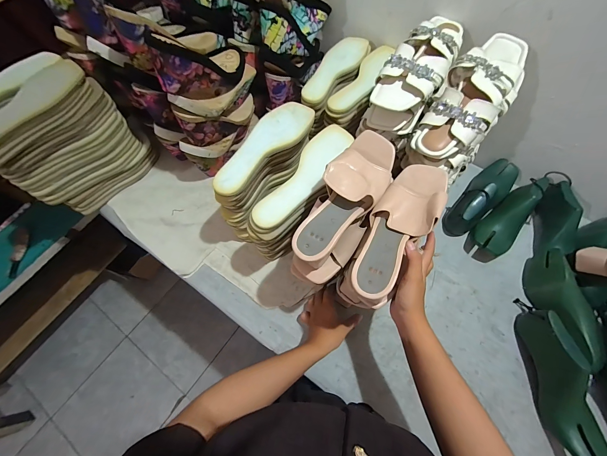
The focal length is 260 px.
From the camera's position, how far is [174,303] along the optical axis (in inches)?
51.31

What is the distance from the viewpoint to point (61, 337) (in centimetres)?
120.0

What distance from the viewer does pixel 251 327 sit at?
1.772 feet

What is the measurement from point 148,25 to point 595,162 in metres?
0.90

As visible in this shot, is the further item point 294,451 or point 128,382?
point 128,382

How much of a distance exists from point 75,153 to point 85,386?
43.90 inches

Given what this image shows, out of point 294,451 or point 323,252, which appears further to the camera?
point 323,252

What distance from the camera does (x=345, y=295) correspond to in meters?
0.49

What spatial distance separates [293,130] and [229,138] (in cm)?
22.2

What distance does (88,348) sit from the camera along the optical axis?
1.18m

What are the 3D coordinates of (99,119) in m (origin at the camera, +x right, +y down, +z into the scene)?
(-0.422, -0.223, 0.542)

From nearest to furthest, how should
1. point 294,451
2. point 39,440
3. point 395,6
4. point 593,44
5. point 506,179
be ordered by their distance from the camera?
point 294,451
point 593,44
point 395,6
point 506,179
point 39,440

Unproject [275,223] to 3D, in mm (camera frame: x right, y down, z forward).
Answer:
(-46, -7, 430)

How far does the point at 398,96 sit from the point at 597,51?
342 millimetres

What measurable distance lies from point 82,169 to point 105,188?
77 millimetres

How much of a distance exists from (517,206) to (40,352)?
6.038 feet

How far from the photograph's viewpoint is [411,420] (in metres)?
0.48

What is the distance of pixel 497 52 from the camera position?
44.3cm

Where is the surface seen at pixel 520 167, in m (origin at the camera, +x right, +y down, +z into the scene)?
(0.535, -0.149, 0.646)

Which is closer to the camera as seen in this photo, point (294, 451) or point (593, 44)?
point (294, 451)

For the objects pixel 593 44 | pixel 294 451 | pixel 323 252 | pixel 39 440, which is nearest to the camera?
pixel 294 451

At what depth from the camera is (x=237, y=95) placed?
0.59m

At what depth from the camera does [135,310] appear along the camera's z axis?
4.160ft
